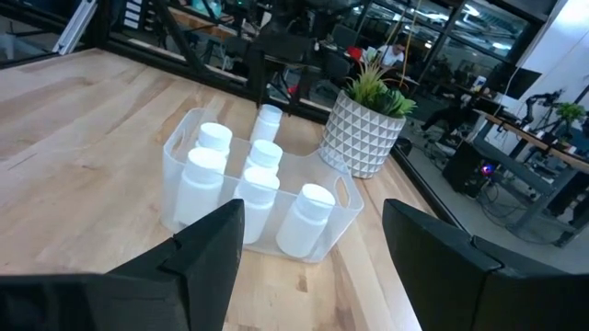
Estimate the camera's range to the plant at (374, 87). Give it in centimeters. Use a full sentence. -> The estimated depth of the plant at (374, 87) from the camera is 51.3 cm.
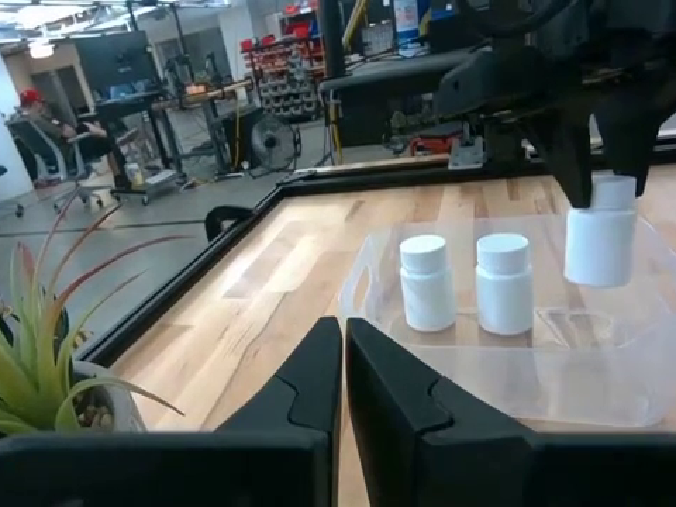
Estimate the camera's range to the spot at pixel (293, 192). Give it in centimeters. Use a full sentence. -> The estimated depth of the spot at pixel (293, 192) from the camera is 77.4 cm.
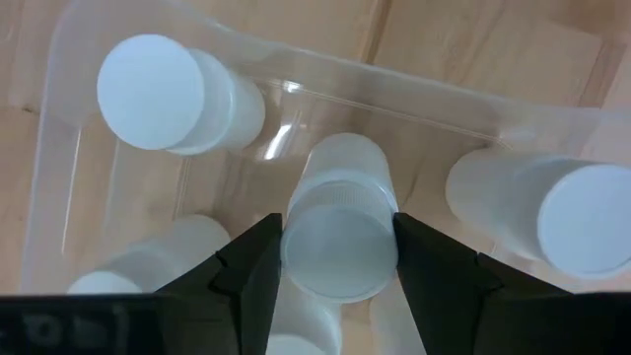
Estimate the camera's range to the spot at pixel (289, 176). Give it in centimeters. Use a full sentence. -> The estimated depth of the spot at pixel (289, 176) from the camera is 17.5 cm.
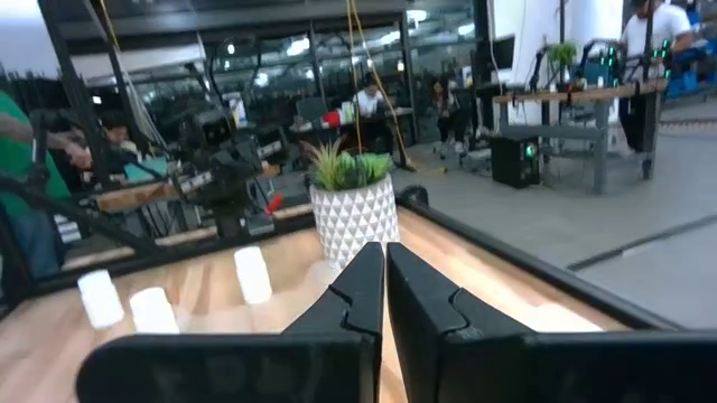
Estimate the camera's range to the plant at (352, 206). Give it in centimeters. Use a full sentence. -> The estimated depth of the plant at (352, 206) from the camera is 52.7 cm.
